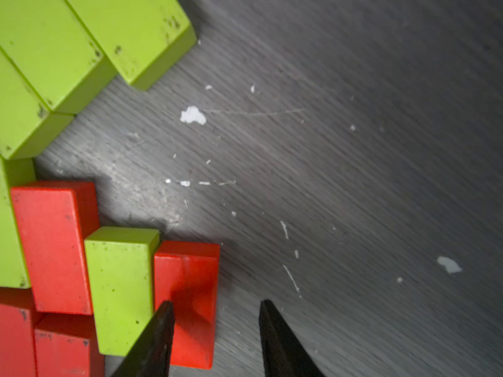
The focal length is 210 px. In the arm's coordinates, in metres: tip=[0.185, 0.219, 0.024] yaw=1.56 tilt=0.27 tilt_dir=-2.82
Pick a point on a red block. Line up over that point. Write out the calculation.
Red block: at (190, 277)
Going straight down, the gripper lands at: (224, 290)
Error right in the picture ~ -0.014 m
Error up in the picture ~ 0.015 m
Picture right, in the arm's axes = (cos(yaw), sin(yaw)) = (cos(1.56), sin(1.56)) = (0.011, 1.000)
Picture up, in the arm's axes = (-sin(yaw), cos(yaw)) = (-1.000, 0.011)
Move = error right * picture right + error up * picture up = -0.014 * (0.011, 1.000) + 0.015 * (-1.000, 0.011) = (-0.015, -0.014) m
Target = tip + move = (0.185, 0.219) + (-0.015, -0.014) = (0.170, 0.205) m
Distance to move = sqrt((-0.015)**2 + (-0.014)**2) = 0.021 m
Lined up to begin with (within 0.02 m)? 0.021 >= 0.02, so no
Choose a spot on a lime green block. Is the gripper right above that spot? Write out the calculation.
Lime green block: at (122, 287)
Going straight down, the gripper lands at: (224, 290)
Error right in the picture ~ -0.046 m
Error up in the picture ~ 0.009 m
Picture right, in the arm's axes = (cos(yaw), sin(yaw)) = (cos(1.56), sin(1.56)) = (0.011, 1.000)
Picture up, in the arm's axes = (-sin(yaw), cos(yaw)) = (-1.000, 0.011)
Move = error right * picture right + error up * picture up = -0.046 * (0.011, 1.000) + 0.009 * (-1.000, 0.011) = (-0.010, -0.046) m
Target = tip + move = (0.185, 0.219) + (-0.010, -0.046) = (0.175, 0.173) m
Distance to move = sqrt((-0.010)**2 + (-0.046)**2) = 0.047 m
Lined up (within 0.02 m)? 0.047 >= 0.02, so no
